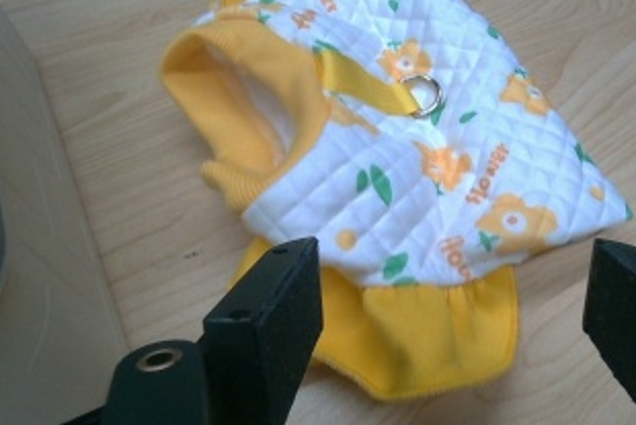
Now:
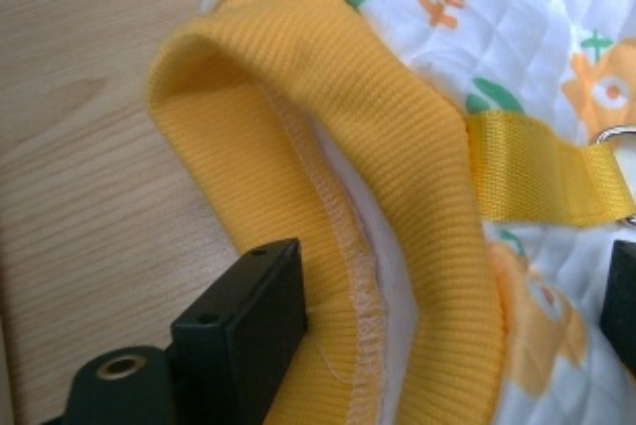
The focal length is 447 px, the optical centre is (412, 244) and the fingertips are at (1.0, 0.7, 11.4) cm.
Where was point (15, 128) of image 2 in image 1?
[73, 118]
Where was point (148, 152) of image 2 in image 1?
[154, 122]
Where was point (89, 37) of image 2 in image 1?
[113, 74]
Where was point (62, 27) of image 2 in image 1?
[96, 71]
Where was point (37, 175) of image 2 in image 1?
[90, 137]
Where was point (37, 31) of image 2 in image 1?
[81, 73]
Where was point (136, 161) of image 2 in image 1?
[147, 126]
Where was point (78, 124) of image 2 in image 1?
[110, 113]
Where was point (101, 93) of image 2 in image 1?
[123, 98]
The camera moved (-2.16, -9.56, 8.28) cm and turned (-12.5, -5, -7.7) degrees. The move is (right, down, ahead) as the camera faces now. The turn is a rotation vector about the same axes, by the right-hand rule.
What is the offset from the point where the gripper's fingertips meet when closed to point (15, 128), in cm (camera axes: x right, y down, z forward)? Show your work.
Match in image 1: (73, 118)
Lens distortion: small
Without the rotation = (73, 118) rotated by (12.5, 5, 7.7) degrees = (128, -30)
Disparity in y = -30 - 128 = -158 px
Pixels from centre = -30 - 244 = -274 px
Depth = (focal length * move down - pixels from centre * move ahead) / disparity = (447 * (-9.56) - (-274) * 8.28) / (-158) = (-4273.32 - (-2268.72)) / (-158) = -2004.6 / (-158) = 12.7 cm
Right of the camera = (x - centre x) * depth / focal length = (15 - 412) * 12.7 / 447 = -11.3 cm
Down from the camera = (y - centre y) * depth / focal length = (128 - 244) * 12.7 / 447 = -3.3 cm
From the fingertips = (right, down, depth) - fingertips = (-11.3, -3.3, 12.7) - (1.0, 0.7, 11.4) = (-12.3, -4.0, 1.3) cm
Between the fingers? no
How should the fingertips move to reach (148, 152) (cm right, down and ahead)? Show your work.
Match in image 1: (154, 122)
Lens distortion: small
Without the rotation = (154, 122) rotated by (12.5, 5, 7.7) degrees = (208, -17)
Disparity in y = -17 - 152 = -169 px
Pixels from centre = -17 - 244 = -261 px
Depth = (focal length * move down - pixels from centre * move ahead) / disparity = (447 * (-9.56) - (-261) * 8.28) / (-169) = (-4273.32 - (-2161.08)) / (-169) = -2112.24 / (-169) = 12.5 cm
Right of the camera = (x - centre x) * depth / focal length = (148 - 412) * 12.5 / 447 = -7.4 cm
Down from the camera = (y - centre y) * depth / focal length = (152 - 244) * 12.5 / 447 = -2.6 cm
From the fingertips = (right, down, depth) - fingertips = (-7.4, -2.6, 12.5) - (1.0, 0.7, 11.4) = (-8.4, -3.3, 1.1) cm
Between the fingers? no
